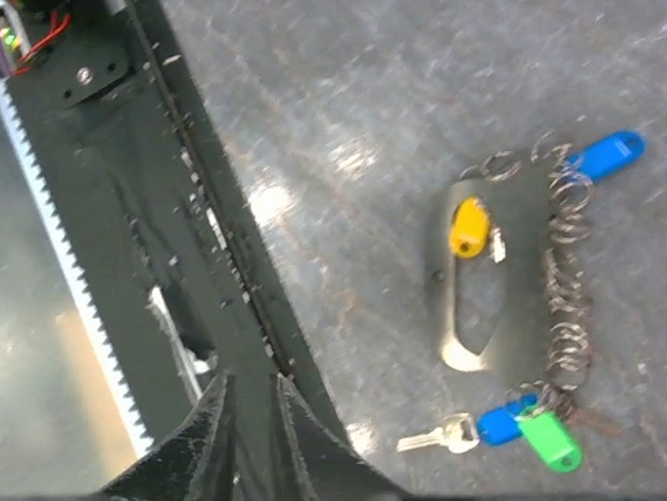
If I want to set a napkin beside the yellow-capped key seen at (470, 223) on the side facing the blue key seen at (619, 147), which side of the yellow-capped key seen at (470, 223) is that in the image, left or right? right
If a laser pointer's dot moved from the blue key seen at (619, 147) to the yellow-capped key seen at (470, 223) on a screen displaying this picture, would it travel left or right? left
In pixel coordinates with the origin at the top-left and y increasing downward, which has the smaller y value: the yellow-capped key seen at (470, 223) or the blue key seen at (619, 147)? the blue key
